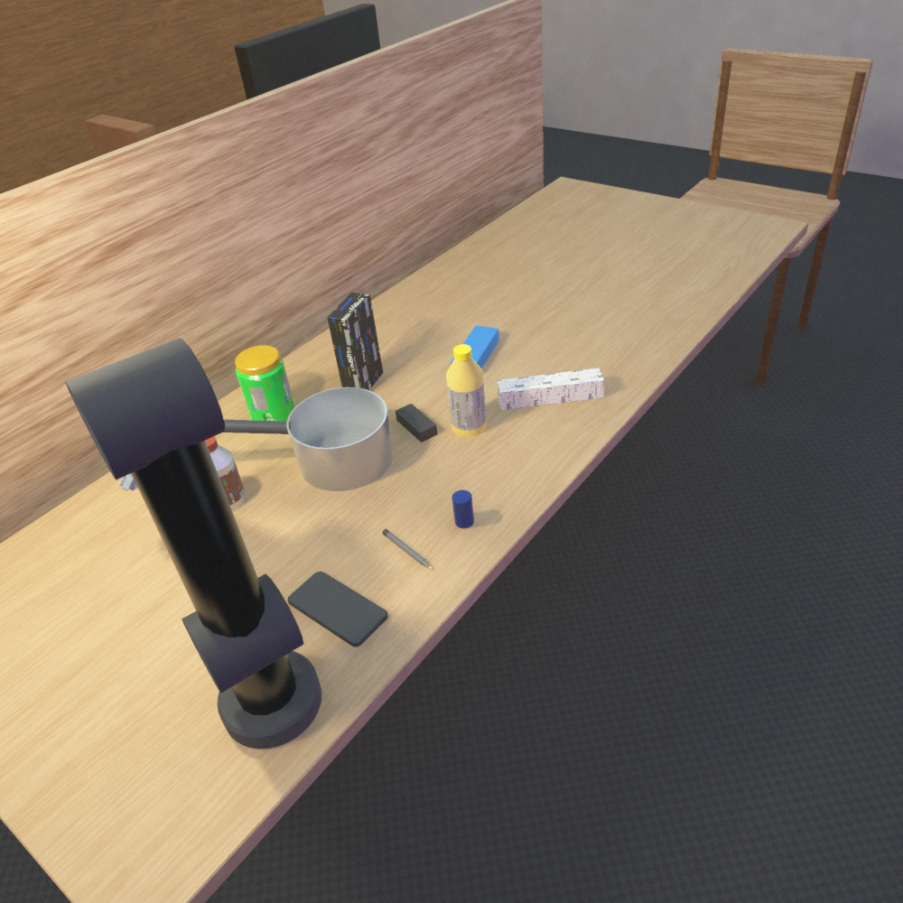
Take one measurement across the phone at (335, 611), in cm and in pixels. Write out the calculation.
Actual size ≈ 6.6 cm
Edges: (325, 627), (350, 589)
Apparent size = sqrt((350 - 325)^2 + (627 - 589)^2) = 45 px
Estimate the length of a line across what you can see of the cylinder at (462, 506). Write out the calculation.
Actual size ≈ 6.1 cm
Edges: (461, 490), (464, 528)
Apparent size = sqrt((464 - 461)^2 + (528 - 490)^2) = 38 px
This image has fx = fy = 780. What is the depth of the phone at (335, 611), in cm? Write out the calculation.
Distance = focal length * actual size / apparent size = 780 * 6.6 / 45 = 114.4 cm
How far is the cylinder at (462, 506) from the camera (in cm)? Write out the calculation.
Distance = focal length * actual size / apparent size = 780 * 6.1 / 38 = 125.2 cm
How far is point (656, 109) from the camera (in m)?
4.060
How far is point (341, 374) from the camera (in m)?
1.484
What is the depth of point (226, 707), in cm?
96.8
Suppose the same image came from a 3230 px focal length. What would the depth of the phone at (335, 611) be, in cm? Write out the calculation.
Distance = focal length * actual size / apparent size = 3230 * 6.6 / 45 = 473.7 cm
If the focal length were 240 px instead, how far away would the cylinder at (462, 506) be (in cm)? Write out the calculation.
Distance = focal length * actual size / apparent size = 240 * 6.1 / 38 = 38.5 cm
